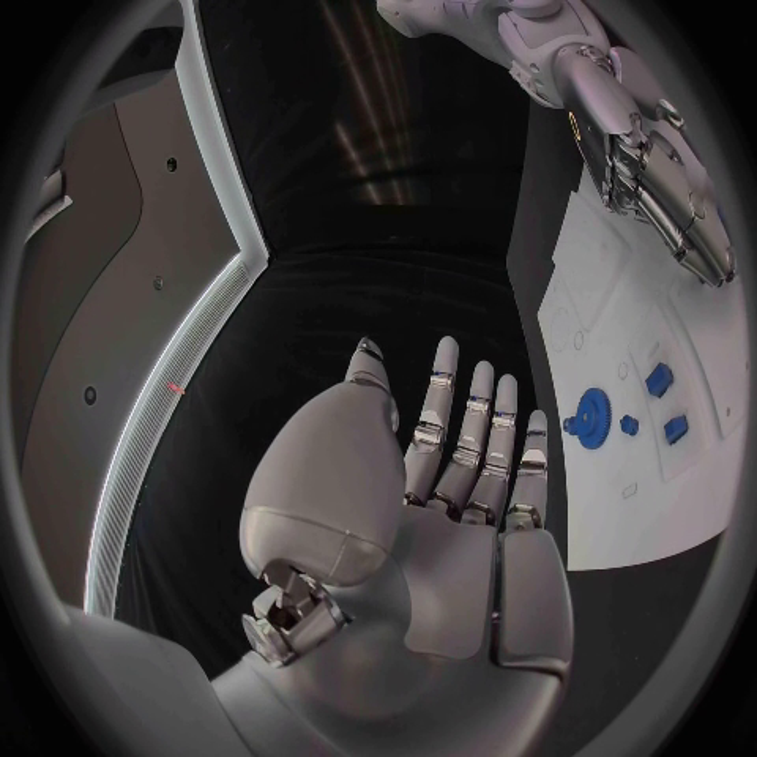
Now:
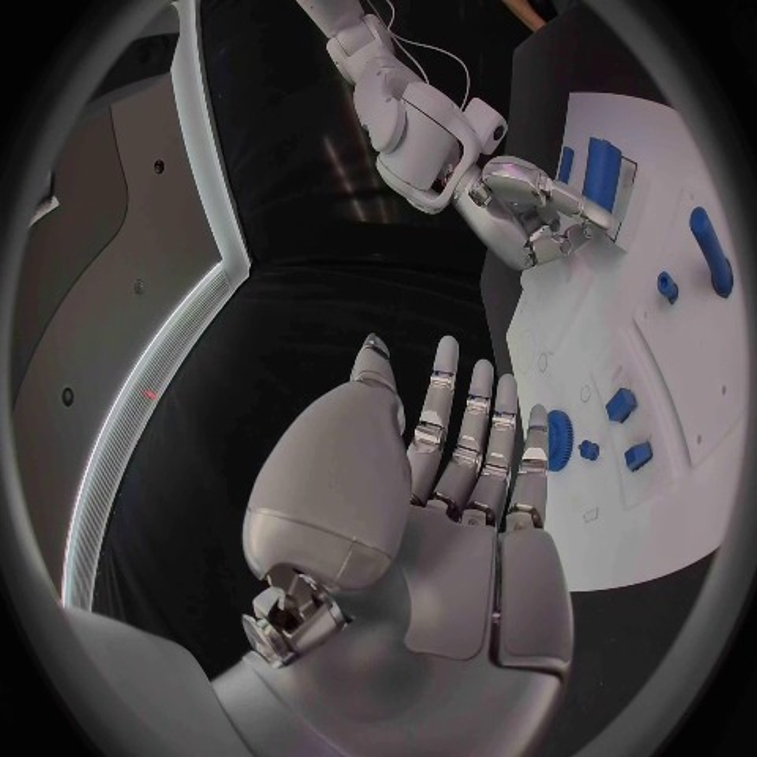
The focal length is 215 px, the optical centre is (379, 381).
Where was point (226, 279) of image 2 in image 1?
[245, 270]
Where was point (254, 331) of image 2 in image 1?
[276, 320]
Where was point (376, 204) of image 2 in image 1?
[390, 186]
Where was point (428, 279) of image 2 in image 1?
[449, 261]
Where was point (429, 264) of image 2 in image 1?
[450, 245]
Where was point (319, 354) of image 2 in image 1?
[343, 338]
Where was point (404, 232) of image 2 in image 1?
[424, 213]
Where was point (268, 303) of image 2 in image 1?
[289, 291]
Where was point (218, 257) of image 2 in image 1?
[236, 249]
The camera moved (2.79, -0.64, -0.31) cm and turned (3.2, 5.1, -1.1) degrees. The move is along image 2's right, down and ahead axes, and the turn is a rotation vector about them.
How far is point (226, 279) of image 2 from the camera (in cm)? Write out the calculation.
Match in image 1: (245, 270)
Lens distortion: too large to triangulate
Depth ≈ 133.1 cm
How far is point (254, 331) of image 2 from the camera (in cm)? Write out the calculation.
Match in image 1: (276, 320)
Lens distortion: too large to triangulate
Depth ≈ 114.5 cm
